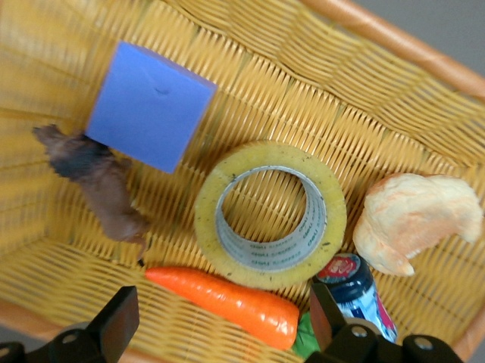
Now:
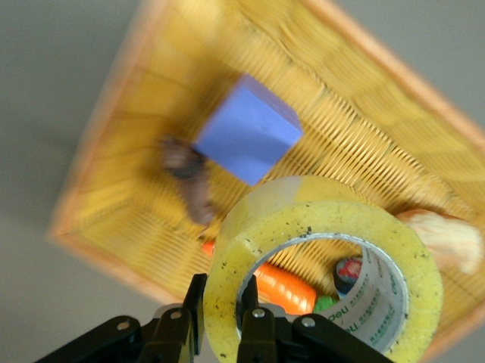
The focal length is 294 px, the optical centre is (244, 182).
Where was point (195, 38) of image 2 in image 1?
[79, 19]
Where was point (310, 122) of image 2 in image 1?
[239, 97]
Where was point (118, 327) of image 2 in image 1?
on the gripper
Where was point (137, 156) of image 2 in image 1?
[42, 176]
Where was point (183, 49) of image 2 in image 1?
[65, 32]
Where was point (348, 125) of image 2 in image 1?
[284, 92]
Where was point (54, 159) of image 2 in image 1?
out of view
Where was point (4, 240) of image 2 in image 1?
out of view
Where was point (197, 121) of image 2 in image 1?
hidden
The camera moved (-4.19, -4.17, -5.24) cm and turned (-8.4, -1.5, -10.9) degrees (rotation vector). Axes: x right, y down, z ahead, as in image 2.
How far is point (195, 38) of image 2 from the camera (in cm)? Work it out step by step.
In image 1: (79, 19)
Lens distortion: small
Corrected for the turn = (79, 19) rotated by (8.4, 1.5, 10.9) degrees = (113, -72)
Shift in y = -72 - 38 = -110 px
Pixels from centre = -72 - 182 = -254 px
Depth = (focal length × move down - pixels from centre × move ahead) / shift = (294 × (-4.17) - (-254) × (-5.24)) / (-110) = (-1225.98 - 1330.96) / (-110) = -2556.94 / (-110) = 23.2 cm
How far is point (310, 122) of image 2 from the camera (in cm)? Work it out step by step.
In image 1: (239, 97)
Lens distortion: small
Corrected for the turn = (239, 97) rotated by (8.4, 1.5, 10.9) degrees = (268, 49)
Shift in y = 49 - 122 = -73 px
Pixels from centre = 49 - 182 = -133 px
Depth = (focal length × move down - pixels from centre × move ahead) / shift = (294 × (-4.17) - (-133) × (-5.24)) / (-73) = (-1225.98 - 696.92) / (-73) = -1922.9 / (-73) = 26.3 cm
